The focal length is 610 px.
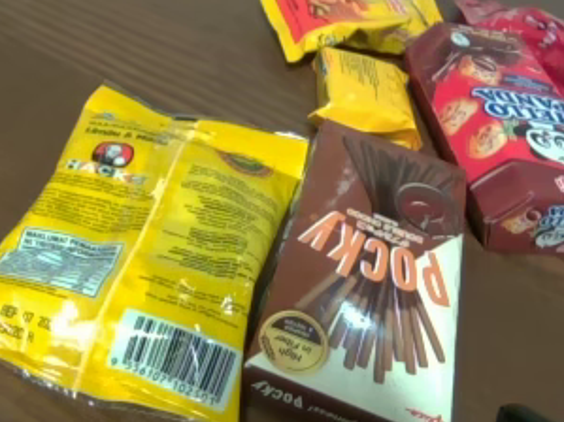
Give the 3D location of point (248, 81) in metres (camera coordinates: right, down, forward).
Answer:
(-0.021, -0.076, 0.363)

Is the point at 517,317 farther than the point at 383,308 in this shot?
Yes

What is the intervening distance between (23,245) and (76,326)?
0.144ft

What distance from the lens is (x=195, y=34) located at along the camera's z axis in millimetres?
381

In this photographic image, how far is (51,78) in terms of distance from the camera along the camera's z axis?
322mm

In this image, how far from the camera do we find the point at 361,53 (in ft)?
1.316

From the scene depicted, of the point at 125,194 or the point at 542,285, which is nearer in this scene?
the point at 125,194

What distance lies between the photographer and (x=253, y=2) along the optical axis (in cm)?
42.4

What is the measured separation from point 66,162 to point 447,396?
178 millimetres

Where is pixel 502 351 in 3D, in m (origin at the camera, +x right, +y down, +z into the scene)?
(0.095, 0.062, 0.281)

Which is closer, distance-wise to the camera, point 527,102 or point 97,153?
point 97,153

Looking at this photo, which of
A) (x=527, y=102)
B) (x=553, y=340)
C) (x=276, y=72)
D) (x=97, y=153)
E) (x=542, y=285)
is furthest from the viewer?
(x=276, y=72)

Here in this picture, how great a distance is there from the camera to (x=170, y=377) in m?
0.201

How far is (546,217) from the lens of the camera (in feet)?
0.998

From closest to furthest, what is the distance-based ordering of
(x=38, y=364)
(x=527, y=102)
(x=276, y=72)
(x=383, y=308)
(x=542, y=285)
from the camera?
(x=38, y=364) → (x=383, y=308) → (x=542, y=285) → (x=527, y=102) → (x=276, y=72)

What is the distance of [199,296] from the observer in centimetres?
21.9

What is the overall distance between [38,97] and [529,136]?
9.78 inches

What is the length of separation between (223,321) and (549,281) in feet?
0.596

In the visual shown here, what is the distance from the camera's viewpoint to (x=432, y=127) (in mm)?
347

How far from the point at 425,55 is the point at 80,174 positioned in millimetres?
218

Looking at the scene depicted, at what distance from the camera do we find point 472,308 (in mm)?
293

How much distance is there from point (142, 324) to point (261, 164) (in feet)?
0.377

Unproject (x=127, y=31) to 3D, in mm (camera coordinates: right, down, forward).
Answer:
(-95, -110, 367)
